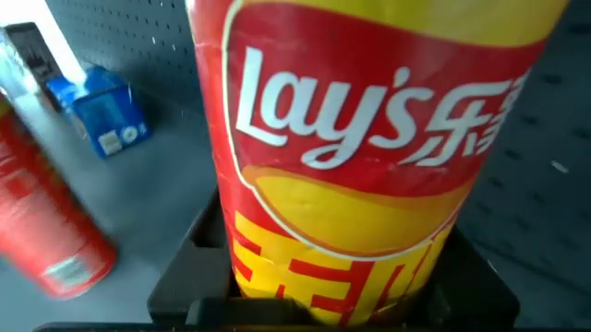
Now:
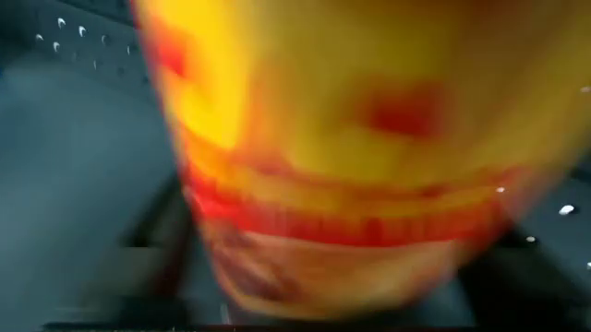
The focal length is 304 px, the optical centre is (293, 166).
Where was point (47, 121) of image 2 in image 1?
[172, 154]
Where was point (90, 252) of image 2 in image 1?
[194, 215]
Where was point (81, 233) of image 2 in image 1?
[191, 208]
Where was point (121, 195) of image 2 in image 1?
[207, 192]
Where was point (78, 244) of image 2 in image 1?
[190, 212]
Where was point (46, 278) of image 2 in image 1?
[178, 223]
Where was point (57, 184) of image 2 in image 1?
[179, 186]
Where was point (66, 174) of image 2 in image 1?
[183, 181]
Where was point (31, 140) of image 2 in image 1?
[166, 164]
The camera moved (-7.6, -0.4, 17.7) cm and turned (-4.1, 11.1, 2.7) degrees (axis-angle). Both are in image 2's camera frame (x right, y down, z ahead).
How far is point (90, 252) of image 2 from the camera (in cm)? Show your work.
Same point in image 1: (194, 215)
Lens distortion: small
Corrected for the turn = (194, 215) rotated by (4.1, -11.1, -2.7) degrees = (127, 203)
Parallax in y = 203 - 252 = -49 px
Pixels from centre = 203 - 166 = 37 px
Depth = (focal length * move down - pixels from centre * move ahead) / parallax = (304 * (-0.4) - 37 * 17.7) / (-49) = (-121.6 - 654.9) / (-49) = -776.5 / (-49) = 15.8 cm
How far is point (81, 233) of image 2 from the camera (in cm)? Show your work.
Same point in image 1: (191, 208)
Lens distortion: small
Corrected for the turn = (191, 208) rotated by (4.1, -11.1, -2.7) degrees = (123, 195)
Parallax in x = 123 - 81 = 42 px
Pixels from centre = 123 - 293 = -170 px
Depth = (focal length * move right - pixels from centre * move ahead) / parallax = (304 * (-7.6) - (-170) * 17.7) / 42 = (-2310.4 - (-3009)) / 42 = 698.6 / 42 = 16.6 cm
